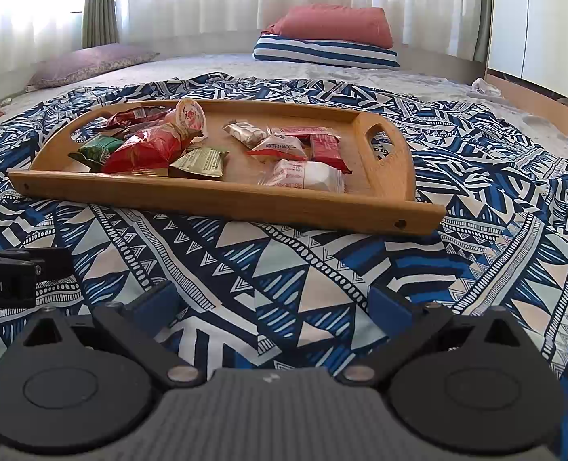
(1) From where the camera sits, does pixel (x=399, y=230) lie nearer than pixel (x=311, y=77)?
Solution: yes
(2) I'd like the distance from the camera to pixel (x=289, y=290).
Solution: approximately 0.153 m
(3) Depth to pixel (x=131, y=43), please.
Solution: approximately 1.434 m
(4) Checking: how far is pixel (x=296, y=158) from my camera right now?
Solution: approximately 0.227 m
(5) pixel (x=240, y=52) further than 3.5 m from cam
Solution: no
